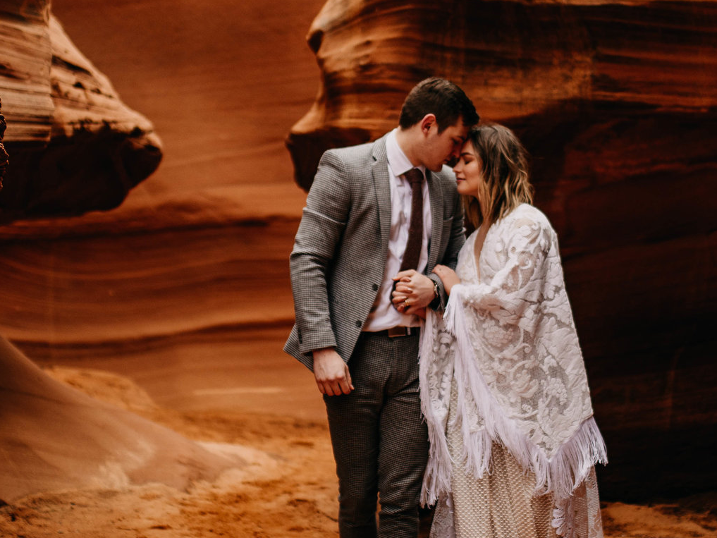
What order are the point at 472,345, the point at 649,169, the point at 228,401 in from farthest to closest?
the point at 228,401, the point at 649,169, the point at 472,345

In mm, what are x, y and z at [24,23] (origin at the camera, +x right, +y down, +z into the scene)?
(-1761, -1302, 6105)

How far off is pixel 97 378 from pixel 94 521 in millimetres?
4121

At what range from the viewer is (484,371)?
3.87 m

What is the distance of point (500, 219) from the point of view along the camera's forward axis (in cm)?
403

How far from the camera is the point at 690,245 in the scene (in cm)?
607

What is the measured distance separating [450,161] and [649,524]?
101 inches

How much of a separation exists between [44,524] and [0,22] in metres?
2.56

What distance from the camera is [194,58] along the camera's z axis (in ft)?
35.9

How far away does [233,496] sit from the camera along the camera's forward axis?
20.8 ft

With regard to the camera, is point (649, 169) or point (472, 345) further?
point (649, 169)

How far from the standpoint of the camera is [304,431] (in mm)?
9257

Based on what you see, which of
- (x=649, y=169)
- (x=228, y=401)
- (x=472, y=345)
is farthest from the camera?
(x=228, y=401)

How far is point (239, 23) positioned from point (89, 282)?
9.31ft

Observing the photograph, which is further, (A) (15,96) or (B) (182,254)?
(B) (182,254)

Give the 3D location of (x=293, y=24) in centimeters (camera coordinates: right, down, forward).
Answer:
(-61, -235, 1085)

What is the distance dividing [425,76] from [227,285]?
5.19 meters

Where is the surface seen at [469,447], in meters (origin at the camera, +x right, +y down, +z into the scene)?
(0.39, 0.62, 3.85)

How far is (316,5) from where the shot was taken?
10.8 m

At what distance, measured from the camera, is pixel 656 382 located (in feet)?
20.5

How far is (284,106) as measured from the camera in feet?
35.6

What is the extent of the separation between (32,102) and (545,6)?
2668 mm
